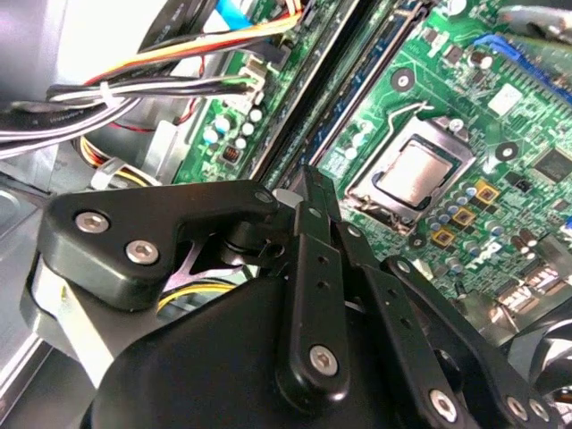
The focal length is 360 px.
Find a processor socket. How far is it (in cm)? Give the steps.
Pixel: (412, 170)
Edges: (370, 215), (448, 130)
Apparent size = sqrt((448 - 370)^2 + (215 - 130)^2) = 115 px
True size ≈ 6.5 cm
Distance from the camera = focal length * true size / apparent size = 360 * 6.5 / 115 = 20.3 cm
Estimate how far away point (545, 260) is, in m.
0.227
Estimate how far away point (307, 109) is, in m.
0.187
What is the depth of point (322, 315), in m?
0.075
